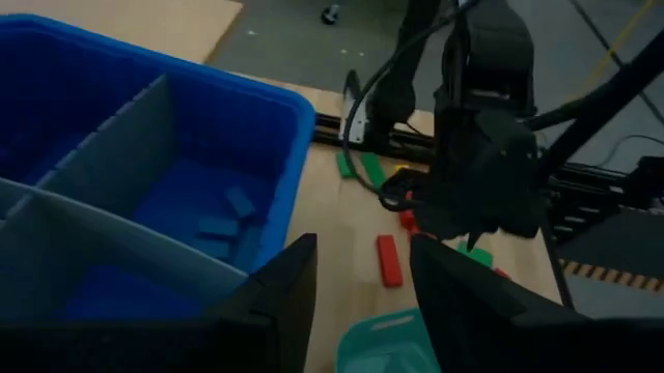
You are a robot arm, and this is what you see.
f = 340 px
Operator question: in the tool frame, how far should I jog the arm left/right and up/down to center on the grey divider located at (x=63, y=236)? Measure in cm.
33.3 left / 13.1 down
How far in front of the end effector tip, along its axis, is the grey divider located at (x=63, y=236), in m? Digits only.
0.254
